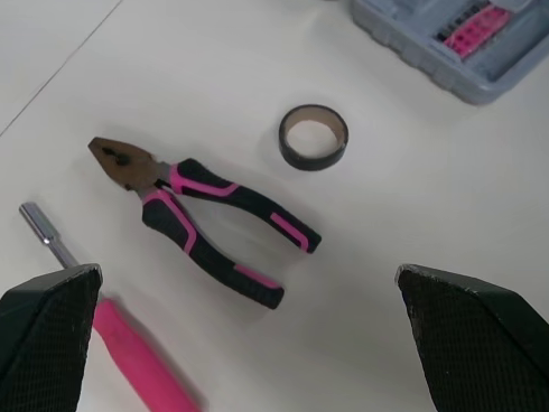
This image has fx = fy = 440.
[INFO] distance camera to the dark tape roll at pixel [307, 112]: 27.6 centimetres
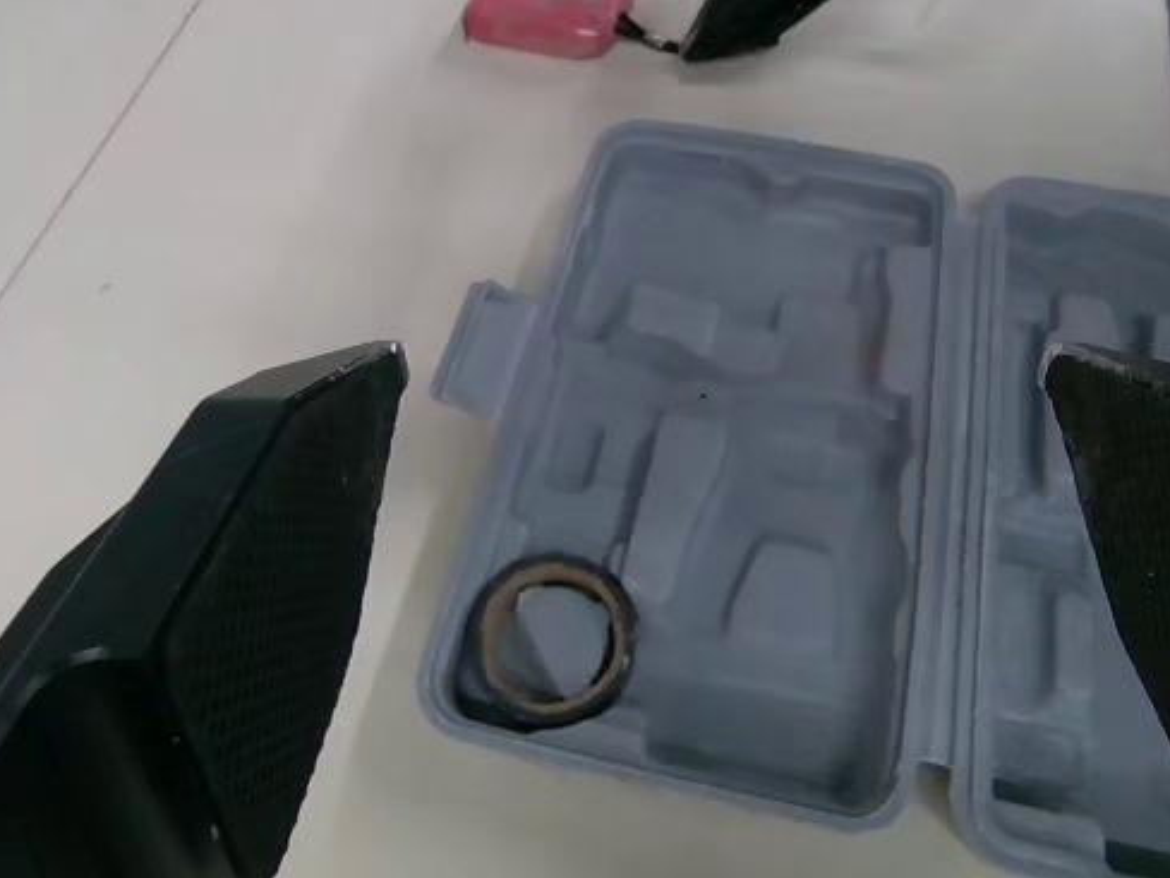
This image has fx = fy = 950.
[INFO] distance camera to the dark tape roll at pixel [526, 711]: 22.9 centimetres
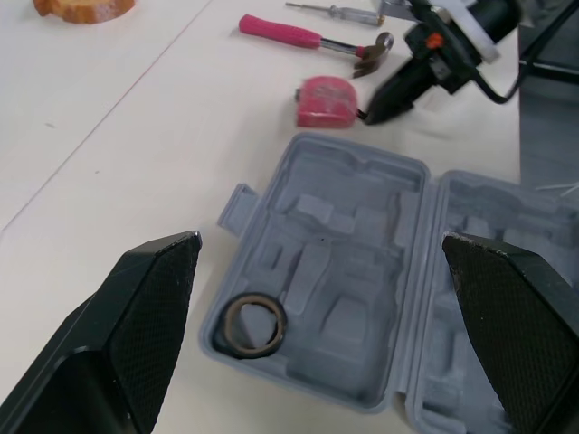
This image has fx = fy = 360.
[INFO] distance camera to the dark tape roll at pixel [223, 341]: 22.3 centimetres
